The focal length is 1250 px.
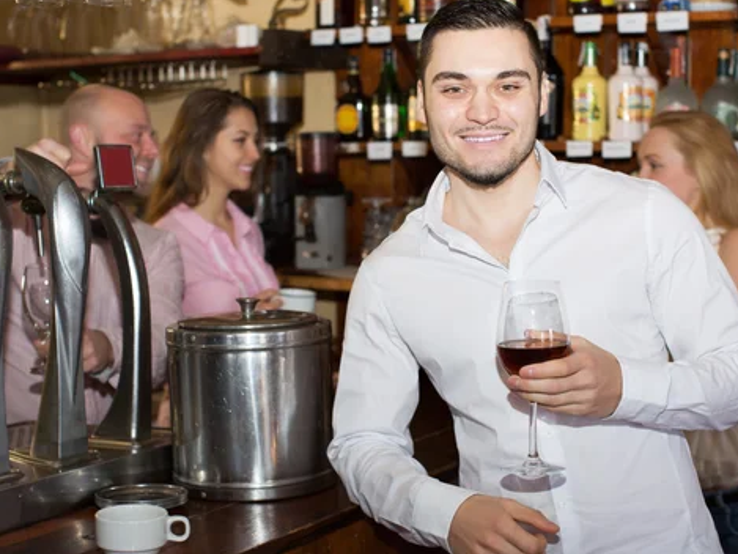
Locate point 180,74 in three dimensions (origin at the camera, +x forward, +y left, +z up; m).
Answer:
(5.09, 0.77, 0.82)

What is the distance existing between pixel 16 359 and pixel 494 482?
4.42ft

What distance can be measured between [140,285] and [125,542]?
0.56 meters

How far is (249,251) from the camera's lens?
386cm

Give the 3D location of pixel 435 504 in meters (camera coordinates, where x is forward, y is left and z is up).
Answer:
(1.75, -0.09, -0.32)

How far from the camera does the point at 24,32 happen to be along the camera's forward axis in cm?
553

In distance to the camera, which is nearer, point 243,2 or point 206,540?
point 206,540

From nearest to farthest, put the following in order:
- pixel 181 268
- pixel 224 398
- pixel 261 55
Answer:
pixel 224 398 < pixel 181 268 < pixel 261 55

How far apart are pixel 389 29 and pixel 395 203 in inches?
26.4

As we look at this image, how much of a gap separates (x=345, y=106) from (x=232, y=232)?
1043 mm

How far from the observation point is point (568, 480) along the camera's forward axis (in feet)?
6.11

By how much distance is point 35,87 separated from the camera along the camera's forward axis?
18.9 feet

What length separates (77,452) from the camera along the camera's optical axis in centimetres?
208

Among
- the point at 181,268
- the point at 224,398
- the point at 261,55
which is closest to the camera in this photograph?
the point at 224,398

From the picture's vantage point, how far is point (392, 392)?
195 centimetres

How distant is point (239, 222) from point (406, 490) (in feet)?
7.34

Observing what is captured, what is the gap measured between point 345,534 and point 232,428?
256mm

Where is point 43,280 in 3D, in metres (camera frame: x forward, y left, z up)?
(2.08, 0.54, -0.01)

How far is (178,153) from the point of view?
3.83 m

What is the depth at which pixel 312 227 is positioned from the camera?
472 cm

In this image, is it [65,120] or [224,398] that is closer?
[224,398]

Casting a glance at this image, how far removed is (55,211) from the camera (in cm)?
203

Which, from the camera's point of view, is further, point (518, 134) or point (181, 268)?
point (181, 268)
